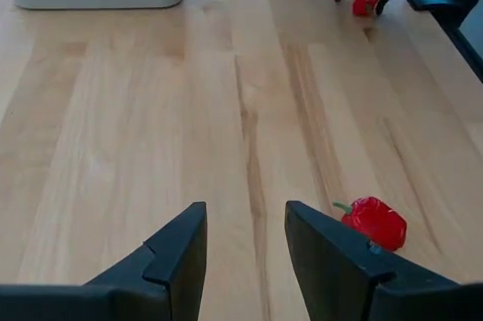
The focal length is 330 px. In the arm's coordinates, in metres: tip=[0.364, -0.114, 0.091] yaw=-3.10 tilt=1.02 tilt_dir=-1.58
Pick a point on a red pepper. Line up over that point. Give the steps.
Red pepper: pixel (370, 217)
Spot straight below the gripper: (220, 302)
Gap right in the image: about 0.089 m
Gap up in the image: about 0.043 m
Image right, in the arm's axes = (cos(yaw), sin(yaw)) = (cos(-3.10), sin(-3.10)) = (-0.999, -0.042)
Image up, in the arm's axes = (-sin(yaw), cos(yaw)) = (0.042, -0.999)
Move = gap right * image right + gap up * image up = 0.089 * (-0.999, -0.042) + 0.043 * (0.042, -0.999) = (-0.087, -0.047) m
Goal = tip + move = (0.364, -0.114) + (-0.087, -0.047) = (0.277, -0.161) m
Length of the move = sqrt((-0.087)^2 + (-0.047)^2) = 0.099 m
Lined up before the move (within 0.02 m)? 0.099 >= 0.02, so no
